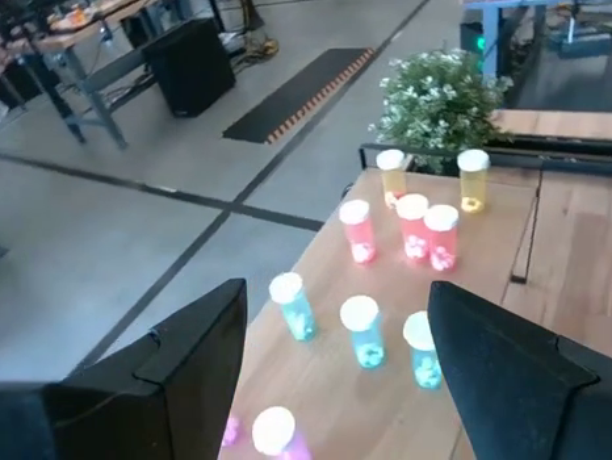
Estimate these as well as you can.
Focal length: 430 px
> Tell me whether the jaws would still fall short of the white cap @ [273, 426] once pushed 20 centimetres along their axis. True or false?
false
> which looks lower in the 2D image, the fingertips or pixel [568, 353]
pixel [568, 353]
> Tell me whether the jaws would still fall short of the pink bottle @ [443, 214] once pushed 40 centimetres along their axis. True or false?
false
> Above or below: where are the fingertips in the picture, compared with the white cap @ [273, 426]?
above
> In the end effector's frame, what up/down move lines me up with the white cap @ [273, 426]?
down: 14.4 centimetres
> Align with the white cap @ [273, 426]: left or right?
left
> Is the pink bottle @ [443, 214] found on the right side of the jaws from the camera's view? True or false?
true
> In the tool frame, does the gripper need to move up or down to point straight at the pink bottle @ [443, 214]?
down
